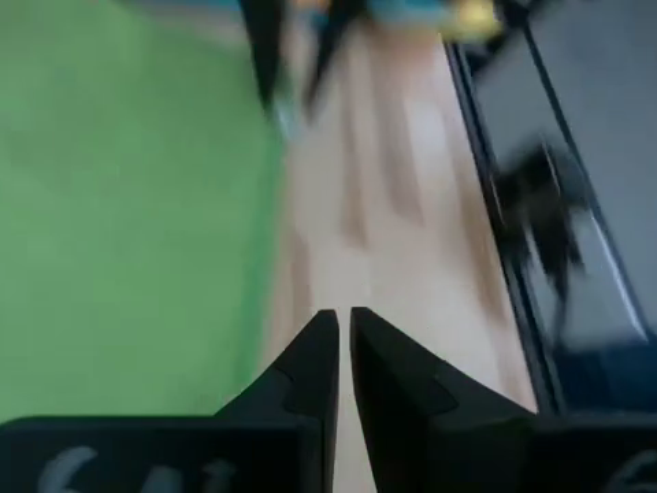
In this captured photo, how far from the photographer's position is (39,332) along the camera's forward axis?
0.162 meters

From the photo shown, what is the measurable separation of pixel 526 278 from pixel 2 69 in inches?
12.63

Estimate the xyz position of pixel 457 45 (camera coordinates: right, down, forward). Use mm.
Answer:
(116, -181, 410)

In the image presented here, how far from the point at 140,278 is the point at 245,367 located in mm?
60

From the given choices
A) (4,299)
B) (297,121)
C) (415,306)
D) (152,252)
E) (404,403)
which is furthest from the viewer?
(297,121)

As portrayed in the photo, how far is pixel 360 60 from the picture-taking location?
1.110 feet

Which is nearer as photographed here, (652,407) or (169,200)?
(169,200)

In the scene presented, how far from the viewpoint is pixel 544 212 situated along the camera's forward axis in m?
0.284

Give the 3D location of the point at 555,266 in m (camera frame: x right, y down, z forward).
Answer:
(0.142, 0.013, 0.287)

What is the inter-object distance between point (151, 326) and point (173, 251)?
0.123ft

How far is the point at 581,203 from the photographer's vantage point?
0.268 metres

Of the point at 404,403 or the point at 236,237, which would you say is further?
the point at 236,237

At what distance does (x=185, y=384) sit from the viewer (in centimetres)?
17.6

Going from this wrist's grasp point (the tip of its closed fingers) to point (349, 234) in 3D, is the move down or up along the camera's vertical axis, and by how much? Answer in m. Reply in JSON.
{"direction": "up", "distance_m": 0.027}

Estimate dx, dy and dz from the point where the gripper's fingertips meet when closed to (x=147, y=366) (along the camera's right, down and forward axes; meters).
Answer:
(-0.076, 0.028, 0.063)

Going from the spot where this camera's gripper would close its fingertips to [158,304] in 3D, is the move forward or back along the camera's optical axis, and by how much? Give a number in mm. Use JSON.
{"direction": "forward", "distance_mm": 77}

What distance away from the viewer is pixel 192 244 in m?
0.207

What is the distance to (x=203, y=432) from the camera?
0.111ft

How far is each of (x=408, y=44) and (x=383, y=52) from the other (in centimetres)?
3.5

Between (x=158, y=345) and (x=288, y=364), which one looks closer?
(x=288, y=364)

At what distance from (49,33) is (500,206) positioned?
294 mm

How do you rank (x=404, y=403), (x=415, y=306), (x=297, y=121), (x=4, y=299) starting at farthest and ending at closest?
(x=297, y=121)
(x=415, y=306)
(x=4, y=299)
(x=404, y=403)

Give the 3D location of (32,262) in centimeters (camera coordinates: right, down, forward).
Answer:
(-12.2, 0.6, 17.3)

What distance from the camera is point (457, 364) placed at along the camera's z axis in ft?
0.780

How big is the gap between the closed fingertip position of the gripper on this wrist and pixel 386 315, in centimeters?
12.8

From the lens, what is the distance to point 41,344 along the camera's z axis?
6.32 inches
